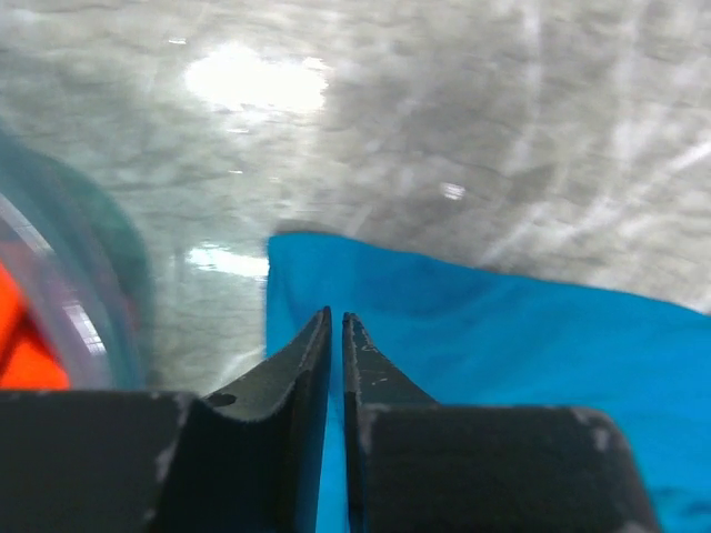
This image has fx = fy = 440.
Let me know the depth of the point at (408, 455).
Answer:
Roughly 0.031 metres.
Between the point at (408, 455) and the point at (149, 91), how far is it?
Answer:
Roughly 0.168 metres.
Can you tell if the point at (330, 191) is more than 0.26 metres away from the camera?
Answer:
No.
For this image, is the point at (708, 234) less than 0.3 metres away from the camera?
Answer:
Yes.
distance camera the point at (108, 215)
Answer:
Roughly 0.173 metres.
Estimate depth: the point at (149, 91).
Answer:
Roughly 0.157 metres.
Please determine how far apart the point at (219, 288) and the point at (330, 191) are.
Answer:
Roughly 0.063 metres.
